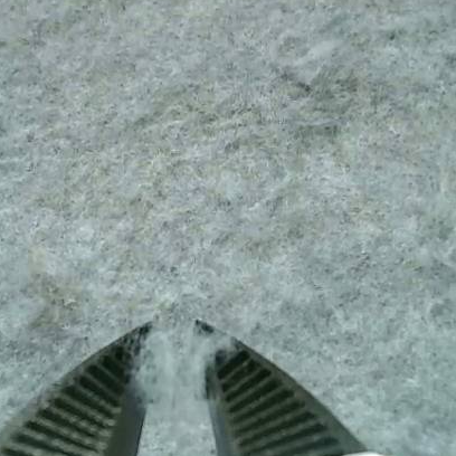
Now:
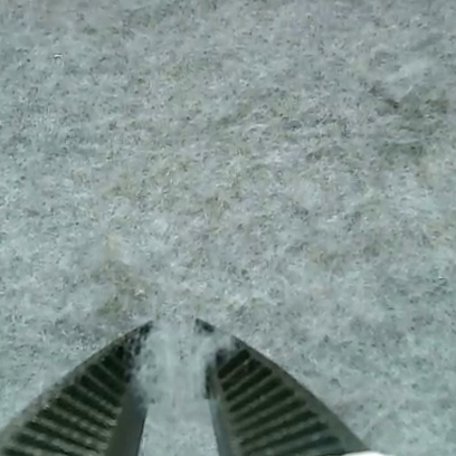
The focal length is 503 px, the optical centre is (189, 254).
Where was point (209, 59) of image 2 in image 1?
[122, 61]
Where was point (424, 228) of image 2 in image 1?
[344, 206]
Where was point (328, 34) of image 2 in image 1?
[237, 24]
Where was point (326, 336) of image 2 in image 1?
[258, 323]
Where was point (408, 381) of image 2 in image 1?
[340, 357]
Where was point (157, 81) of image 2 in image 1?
[71, 88]
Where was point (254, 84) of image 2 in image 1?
[168, 81]
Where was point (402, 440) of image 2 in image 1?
[339, 416]
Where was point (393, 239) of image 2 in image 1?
[315, 220]
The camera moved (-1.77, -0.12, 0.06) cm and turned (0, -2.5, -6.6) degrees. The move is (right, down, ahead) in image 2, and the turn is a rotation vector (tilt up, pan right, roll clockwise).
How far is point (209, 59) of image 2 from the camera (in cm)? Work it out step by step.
Same point in image 1: (122, 61)
Lens distortion: small
With the camera's turn undone = (122, 61) rotated by (0, 2.5, 6.6) degrees = (167, 57)
Shift in x = 167 - 209 = -42 px
Pixels from centre = 167 - 189 = -22 px
Depth = (focal length * move right - pixels from centre * move ahead) / shift = (503 * (-1.77) - (-22) * 0.06) / (-42) = (-890.31 - (-1.32)) / (-42) = -888.99 / (-42) = 21.2 cm
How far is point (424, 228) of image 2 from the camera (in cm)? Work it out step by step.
Same point in image 1: (344, 206)
Lens distortion: small
With the camera's turn undone = (344, 206) rotated by (0, 2.5, 6.6) degrees = (373, 225)
Shift in x = 373 - 424 = -51 px
Pixels from centre = 373 - 189 = 184 px
Depth = (focal length * move right - pixels from centre * move ahead) / shift = (503 * (-1.77) - 184 * 0.06) / (-51) = (-890.31 - 11.04) / (-51) = -901.35 / (-51) = 17.7 cm
